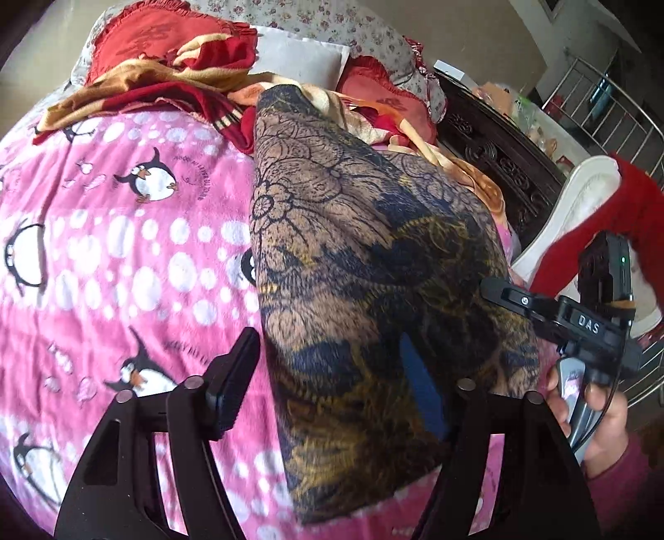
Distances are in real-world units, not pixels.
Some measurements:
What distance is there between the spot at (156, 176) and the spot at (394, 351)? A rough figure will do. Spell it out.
nineteen centimetres
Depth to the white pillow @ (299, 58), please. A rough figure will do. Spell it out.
forty-six centimetres
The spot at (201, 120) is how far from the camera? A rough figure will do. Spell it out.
nineteen centimetres
